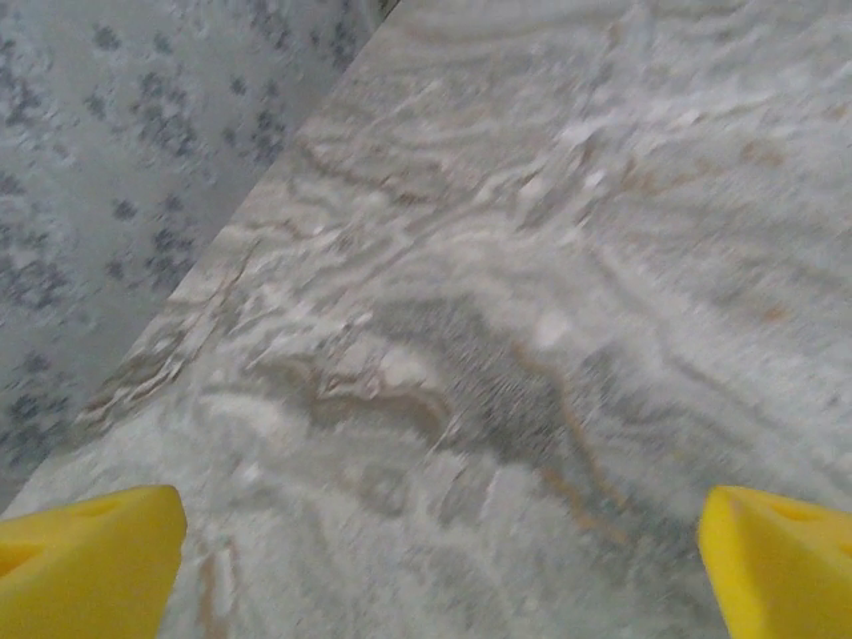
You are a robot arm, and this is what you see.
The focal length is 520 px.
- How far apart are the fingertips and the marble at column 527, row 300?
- roughly 11.1 cm
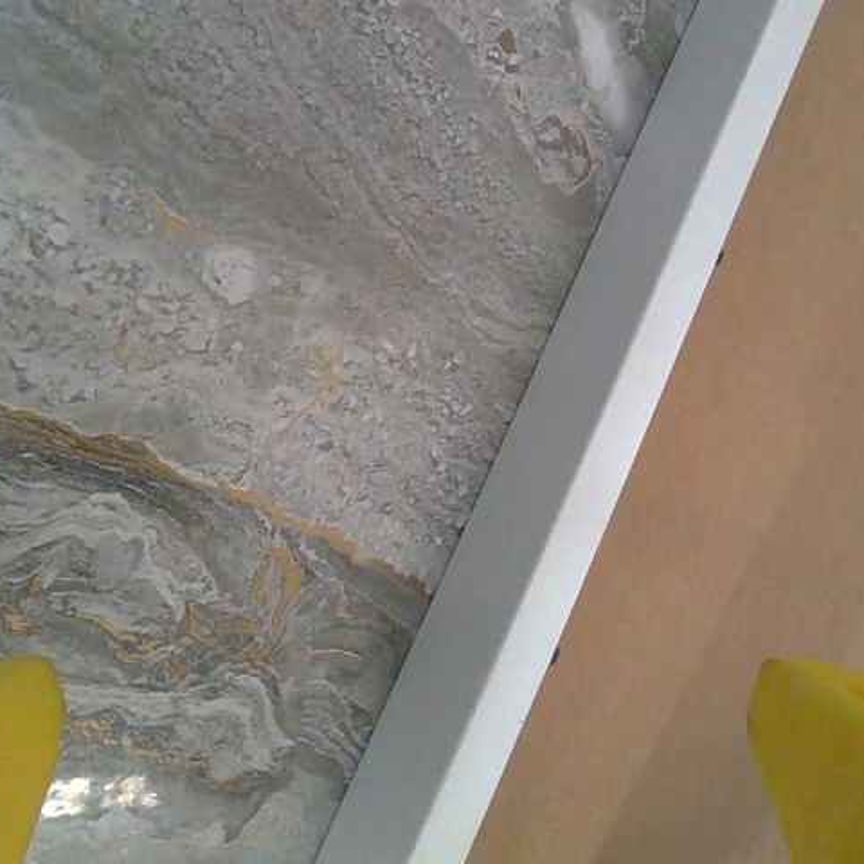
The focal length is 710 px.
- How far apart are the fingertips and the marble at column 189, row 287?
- roughly 7.8 cm
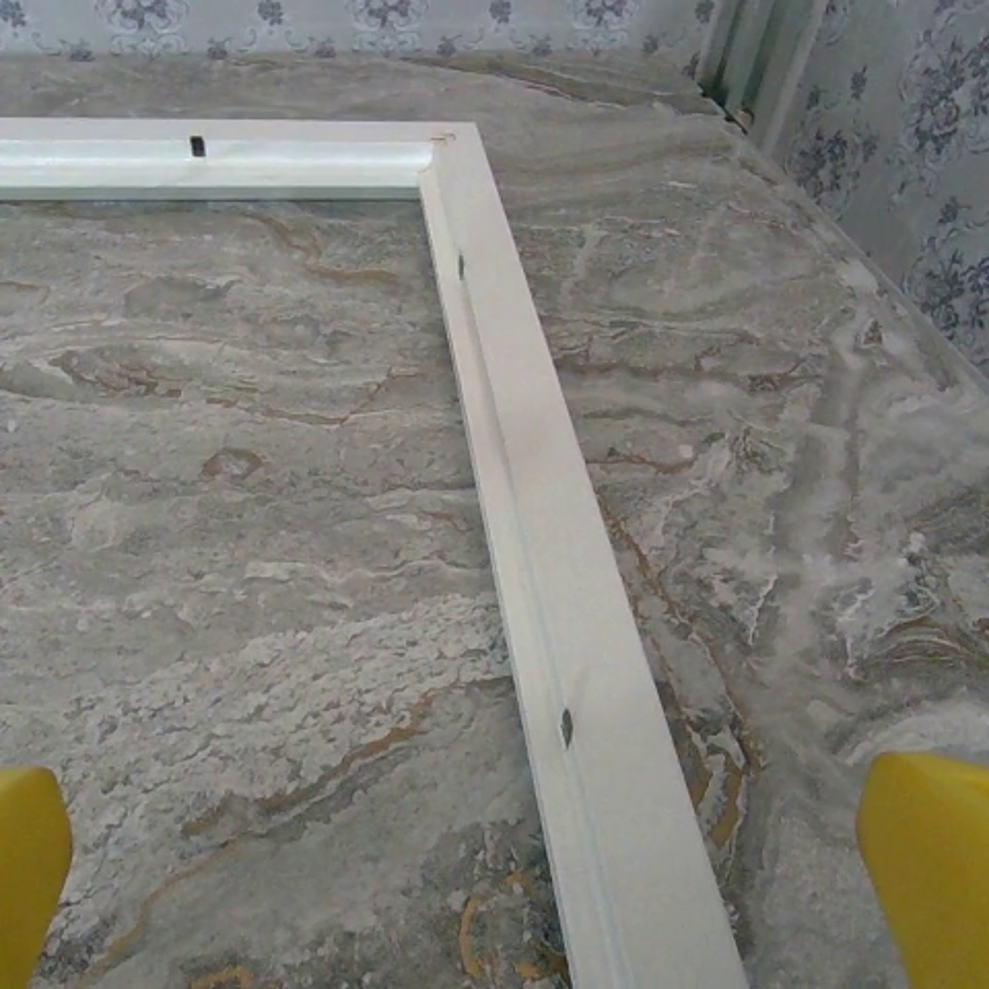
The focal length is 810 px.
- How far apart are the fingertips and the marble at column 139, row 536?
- roughly 12.9 cm
